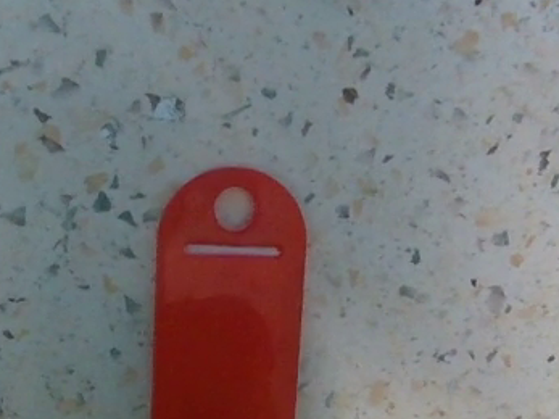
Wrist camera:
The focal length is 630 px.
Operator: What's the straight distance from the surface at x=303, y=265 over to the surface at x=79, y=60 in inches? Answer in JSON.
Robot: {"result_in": 1.7}
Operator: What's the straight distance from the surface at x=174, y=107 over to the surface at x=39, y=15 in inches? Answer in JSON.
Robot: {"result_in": 0.9}
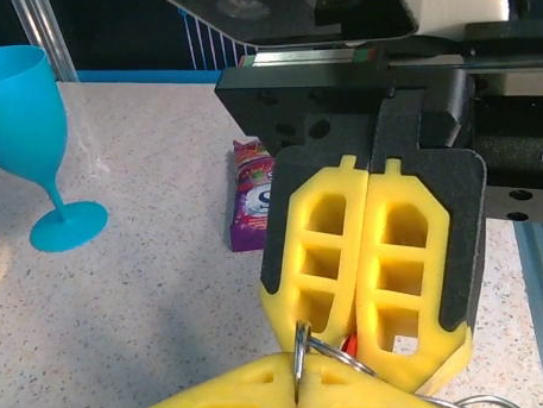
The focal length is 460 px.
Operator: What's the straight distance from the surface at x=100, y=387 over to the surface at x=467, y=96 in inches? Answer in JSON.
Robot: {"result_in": 12.1}
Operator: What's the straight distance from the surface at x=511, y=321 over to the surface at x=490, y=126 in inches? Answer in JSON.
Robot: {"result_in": 9.7}
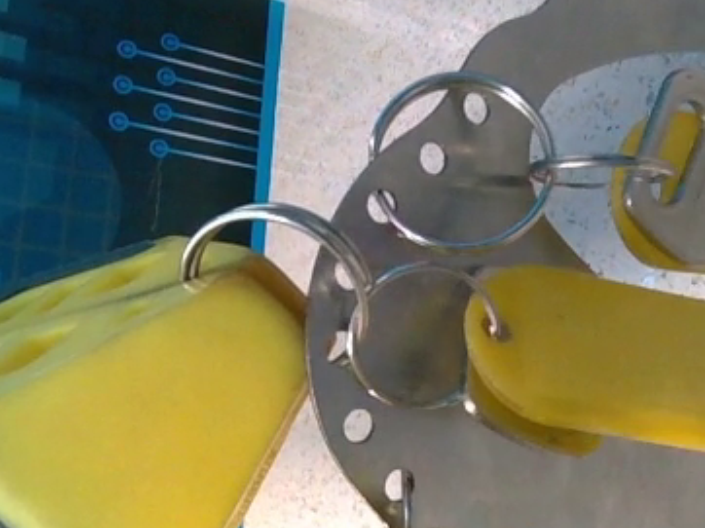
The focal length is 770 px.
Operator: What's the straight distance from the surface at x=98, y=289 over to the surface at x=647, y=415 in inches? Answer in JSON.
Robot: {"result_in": 2.9}
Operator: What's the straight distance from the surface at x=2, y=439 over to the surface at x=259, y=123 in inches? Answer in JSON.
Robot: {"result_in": 29.2}
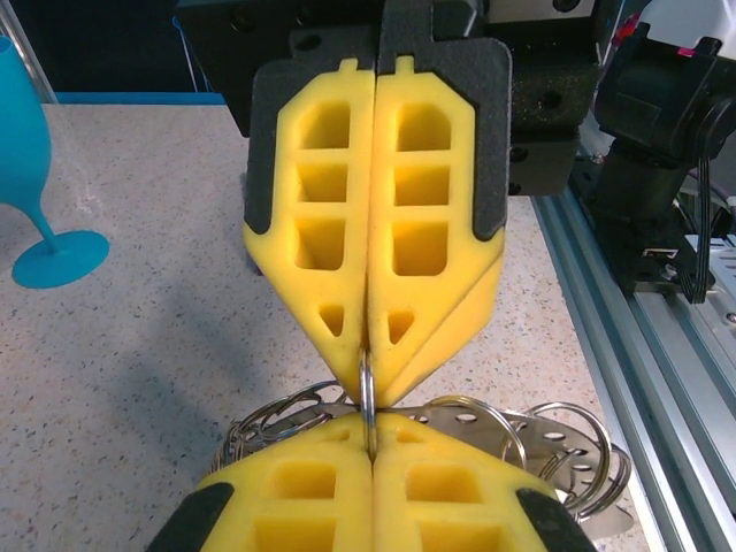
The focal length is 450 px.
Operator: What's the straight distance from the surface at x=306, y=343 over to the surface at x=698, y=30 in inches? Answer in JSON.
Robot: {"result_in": 13.0}
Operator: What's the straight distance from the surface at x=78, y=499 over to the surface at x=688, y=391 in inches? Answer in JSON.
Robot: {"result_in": 14.2}
